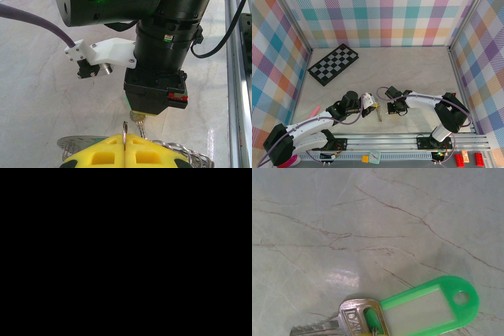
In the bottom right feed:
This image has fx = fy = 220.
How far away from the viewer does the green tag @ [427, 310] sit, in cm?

That's 9.0 cm.

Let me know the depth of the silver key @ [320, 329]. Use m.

Looks like 0.105 m.

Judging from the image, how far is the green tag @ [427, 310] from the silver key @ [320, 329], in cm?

The distance is about 5.2 cm.

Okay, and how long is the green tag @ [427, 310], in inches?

I'd guess 1.5 in.

